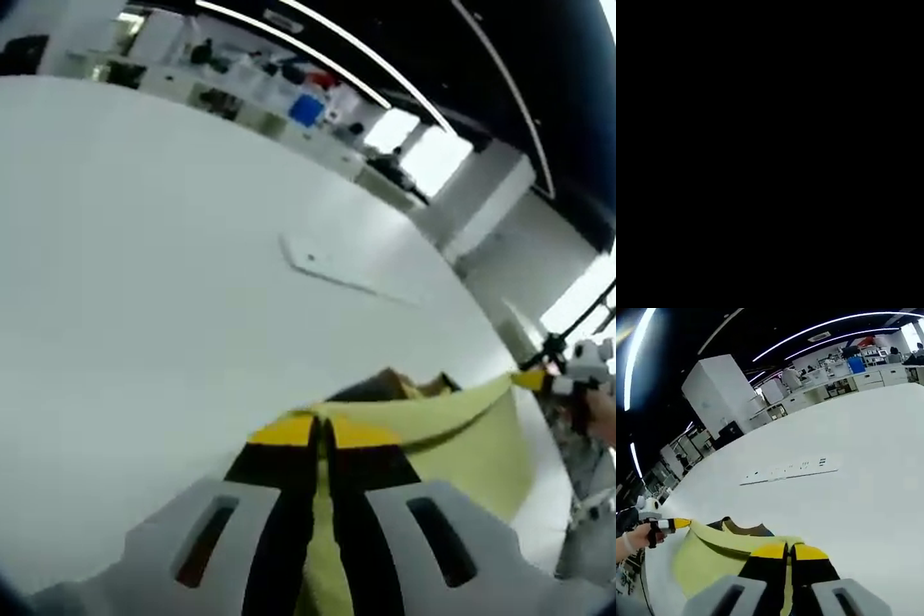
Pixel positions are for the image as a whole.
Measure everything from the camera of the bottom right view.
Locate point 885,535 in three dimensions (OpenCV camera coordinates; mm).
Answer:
(126, 79, 105)

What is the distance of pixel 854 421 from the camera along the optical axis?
0.360m

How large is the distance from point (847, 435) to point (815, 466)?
12.7cm

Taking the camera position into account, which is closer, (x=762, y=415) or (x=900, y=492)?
(x=900, y=492)

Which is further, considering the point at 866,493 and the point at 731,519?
the point at 731,519

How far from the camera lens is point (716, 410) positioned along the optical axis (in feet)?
9.071

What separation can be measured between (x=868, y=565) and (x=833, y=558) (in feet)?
0.140

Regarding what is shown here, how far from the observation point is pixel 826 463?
277 mm

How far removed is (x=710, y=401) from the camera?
269.3 centimetres

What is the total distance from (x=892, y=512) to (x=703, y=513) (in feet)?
1.607

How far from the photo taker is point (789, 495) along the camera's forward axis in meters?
0.260

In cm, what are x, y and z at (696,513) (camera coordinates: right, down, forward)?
(-27.2, 17.8, 45.4)

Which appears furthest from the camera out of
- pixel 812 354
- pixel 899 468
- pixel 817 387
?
pixel 812 354

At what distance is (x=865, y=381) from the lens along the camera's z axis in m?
1.372

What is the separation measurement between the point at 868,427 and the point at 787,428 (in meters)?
0.382

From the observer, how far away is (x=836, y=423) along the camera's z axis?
0.409 meters

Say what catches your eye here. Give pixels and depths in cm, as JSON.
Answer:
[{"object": "flat white strip", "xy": [791, 469], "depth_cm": 33.1}, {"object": "garment", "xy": [707, 564], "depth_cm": 19.4}]

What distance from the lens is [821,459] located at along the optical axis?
29.6 centimetres
